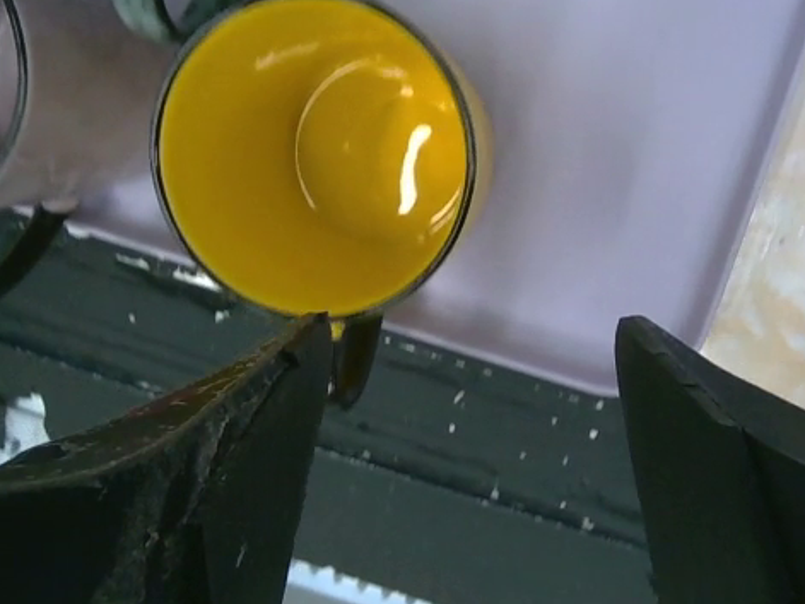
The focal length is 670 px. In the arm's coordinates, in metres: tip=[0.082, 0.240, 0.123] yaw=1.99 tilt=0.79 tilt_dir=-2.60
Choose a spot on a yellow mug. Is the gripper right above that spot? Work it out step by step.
Yellow mug: pixel (323, 142)
Spot straight below the gripper: (514, 272)
Gap right in the picture ≈ -0.072 m
Gap up in the picture ≈ 0.048 m
Picture right, in the arm's axes = (cos(yaw), sin(yaw)) = (cos(1.99), sin(1.99)) = (-0.407, 0.913)
Picture up, in the arm's axes = (-sin(yaw), cos(yaw)) = (-0.913, -0.407)
Move = gap right * picture right + gap up * picture up = -0.072 * (-0.407, 0.913) + 0.048 * (-0.913, -0.407) = (-0.015, -0.085) m
Target = tip + move = (0.082, 0.240) + (-0.015, -0.085) = (0.067, 0.155) m
Distance to move = sqrt((-0.015)^2 + (-0.085)^2) = 0.086 m
Lined up (within 0.02 m)? 0.086 >= 0.02, so no
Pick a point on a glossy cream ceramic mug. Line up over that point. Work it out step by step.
Glossy cream ceramic mug: pixel (53, 88)
Spot straight below the gripper: (514, 272)
Gap right in the picture ≈ -0.126 m
Gap up in the picture ≈ 0.059 m
Picture right, in the arm's axes = (cos(yaw), sin(yaw)) = (cos(1.99), sin(1.99)) = (-0.407, 0.913)
Picture up, in the arm's axes = (-sin(yaw), cos(yaw)) = (-0.913, -0.407)
Move = gap right * picture right + gap up * picture up = -0.126 * (-0.407, 0.913) + 0.059 * (-0.913, -0.407) = (-0.003, -0.139) m
Target = tip + move = (0.082, 0.240) + (-0.003, -0.139) = (0.079, 0.101) m
Distance to move = sqrt((-0.003)^2 + (-0.139)^2) = 0.139 m
Lined up before the move (within 0.02 m)? 0.139 >= 0.02, so no
